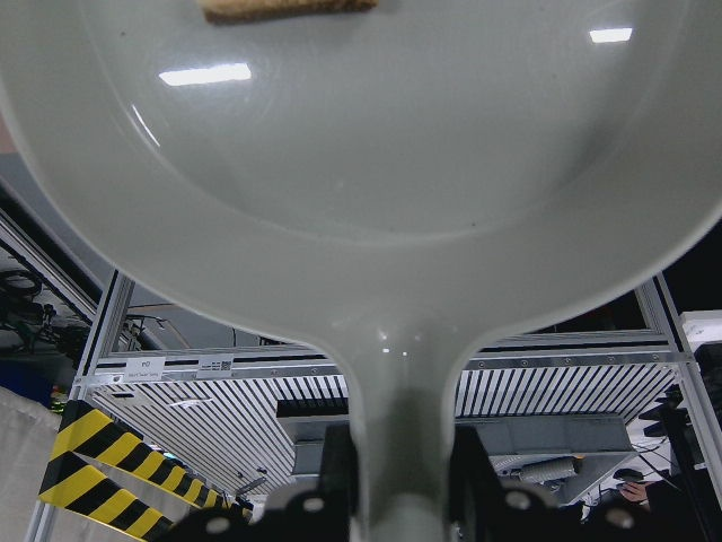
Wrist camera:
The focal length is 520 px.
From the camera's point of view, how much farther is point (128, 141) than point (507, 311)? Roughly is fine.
1 in
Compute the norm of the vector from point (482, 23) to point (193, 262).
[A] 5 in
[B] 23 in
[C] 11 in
A
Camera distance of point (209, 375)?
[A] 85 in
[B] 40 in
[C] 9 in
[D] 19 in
B
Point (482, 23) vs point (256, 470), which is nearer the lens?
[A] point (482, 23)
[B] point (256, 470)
A
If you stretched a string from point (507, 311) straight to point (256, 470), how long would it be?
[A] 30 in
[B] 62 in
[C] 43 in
B
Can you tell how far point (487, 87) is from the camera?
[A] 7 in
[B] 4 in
A
